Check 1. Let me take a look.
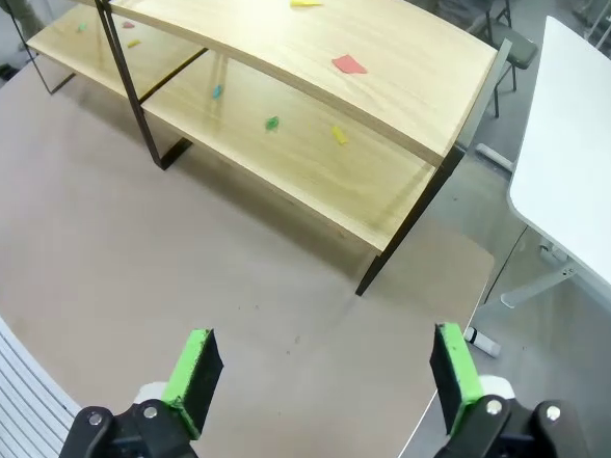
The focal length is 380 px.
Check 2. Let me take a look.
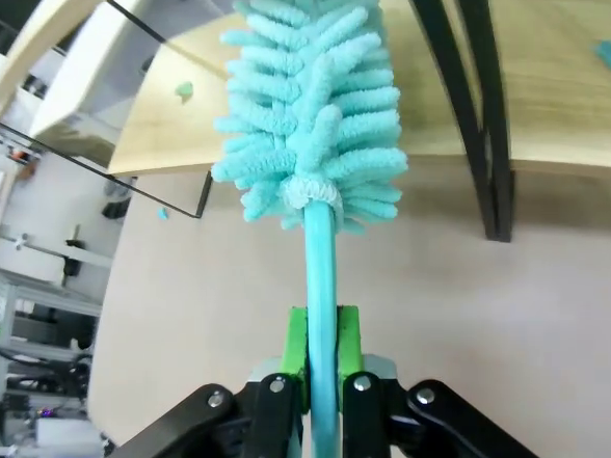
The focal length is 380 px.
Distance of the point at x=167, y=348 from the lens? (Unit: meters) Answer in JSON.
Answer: {"answer_m": 0.492}
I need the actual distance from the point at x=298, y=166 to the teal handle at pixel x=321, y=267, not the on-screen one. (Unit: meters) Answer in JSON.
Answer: {"answer_m": 0.033}
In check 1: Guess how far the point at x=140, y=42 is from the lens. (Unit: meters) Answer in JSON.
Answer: {"answer_m": 0.551}
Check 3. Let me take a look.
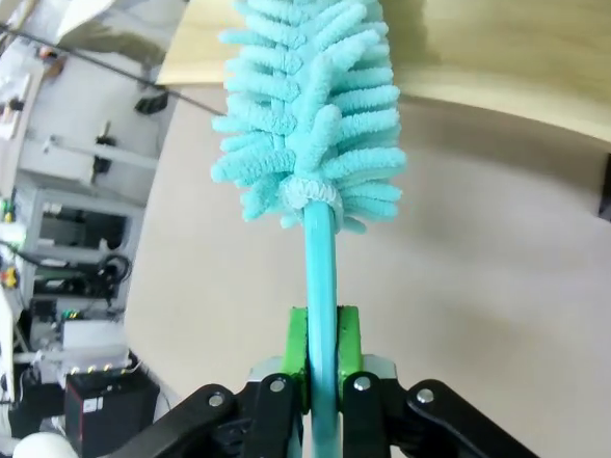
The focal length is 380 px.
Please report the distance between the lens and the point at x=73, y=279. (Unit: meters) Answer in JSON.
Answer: {"answer_m": 1.729}
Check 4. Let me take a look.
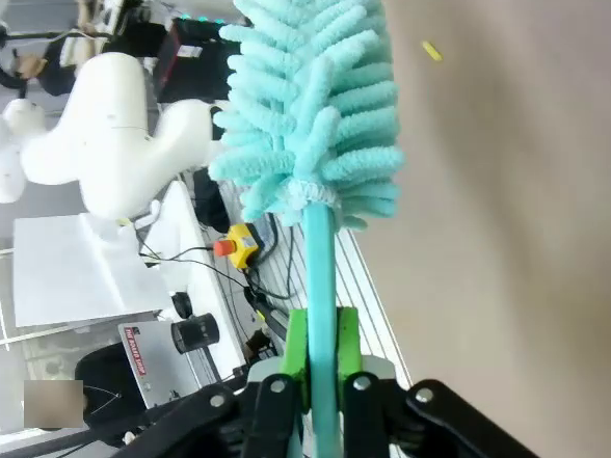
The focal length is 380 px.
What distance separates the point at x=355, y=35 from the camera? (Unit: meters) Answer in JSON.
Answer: {"answer_m": 0.119}
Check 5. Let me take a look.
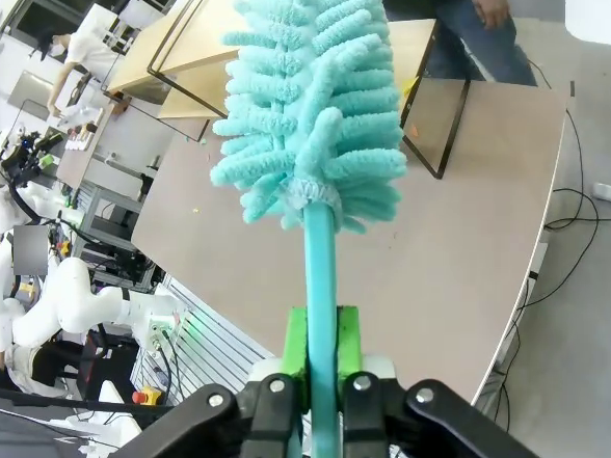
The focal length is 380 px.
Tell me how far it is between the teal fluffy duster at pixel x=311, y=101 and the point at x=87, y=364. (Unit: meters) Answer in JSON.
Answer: {"answer_m": 2.608}
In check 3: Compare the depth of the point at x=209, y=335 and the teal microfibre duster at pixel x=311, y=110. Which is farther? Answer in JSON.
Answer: {"answer": "point at x=209, y=335"}
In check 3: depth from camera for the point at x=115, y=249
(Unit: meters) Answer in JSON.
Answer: {"answer_m": 1.807}
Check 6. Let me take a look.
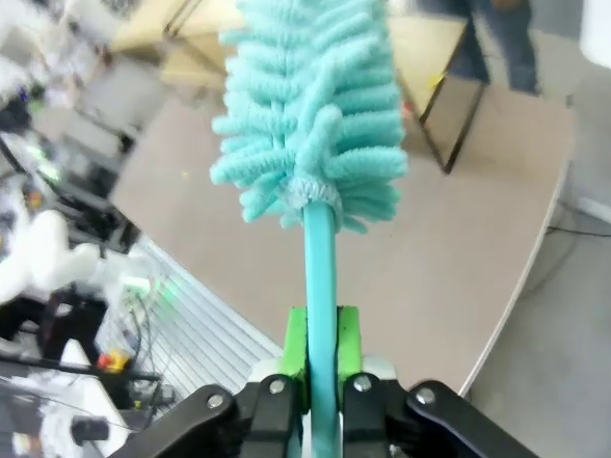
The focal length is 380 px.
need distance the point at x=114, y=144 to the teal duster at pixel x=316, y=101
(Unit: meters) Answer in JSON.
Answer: {"answer_m": 3.582}
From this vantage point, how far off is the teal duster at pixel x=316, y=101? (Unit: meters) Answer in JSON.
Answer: {"answer_m": 0.117}
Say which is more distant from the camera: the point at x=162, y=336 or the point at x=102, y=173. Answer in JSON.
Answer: {"answer": "point at x=102, y=173"}
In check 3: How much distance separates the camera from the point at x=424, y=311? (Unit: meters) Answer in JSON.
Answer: {"answer_m": 0.330}
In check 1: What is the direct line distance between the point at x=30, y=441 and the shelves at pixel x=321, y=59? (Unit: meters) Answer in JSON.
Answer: {"answer_m": 0.689}
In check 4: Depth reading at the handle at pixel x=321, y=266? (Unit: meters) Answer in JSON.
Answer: {"answer_m": 0.120}
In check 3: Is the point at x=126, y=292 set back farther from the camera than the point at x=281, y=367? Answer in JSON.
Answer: {"answer": true}
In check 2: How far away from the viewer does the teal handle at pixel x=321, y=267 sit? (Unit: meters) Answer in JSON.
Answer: {"answer_m": 0.120}
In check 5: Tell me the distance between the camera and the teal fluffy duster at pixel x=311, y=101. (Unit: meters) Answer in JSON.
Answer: {"answer_m": 0.117}
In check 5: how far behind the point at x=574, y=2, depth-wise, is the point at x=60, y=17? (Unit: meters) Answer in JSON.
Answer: {"answer_m": 3.301}
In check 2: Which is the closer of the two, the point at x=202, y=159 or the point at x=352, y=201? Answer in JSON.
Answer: {"answer": "point at x=352, y=201"}
